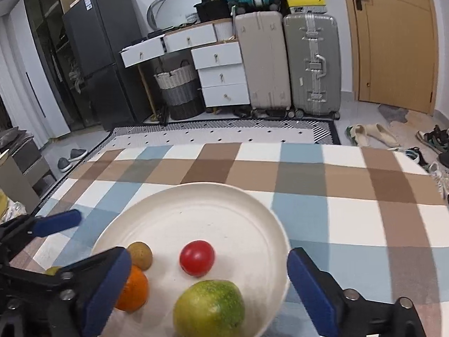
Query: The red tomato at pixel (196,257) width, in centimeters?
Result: 3.3
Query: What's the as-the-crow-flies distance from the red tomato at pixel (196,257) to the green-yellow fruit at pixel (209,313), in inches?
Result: 2.5
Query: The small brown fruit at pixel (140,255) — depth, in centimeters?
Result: 19.1
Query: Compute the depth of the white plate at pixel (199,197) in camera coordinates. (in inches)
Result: 9.8
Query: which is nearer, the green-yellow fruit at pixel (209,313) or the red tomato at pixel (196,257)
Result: green-yellow fruit
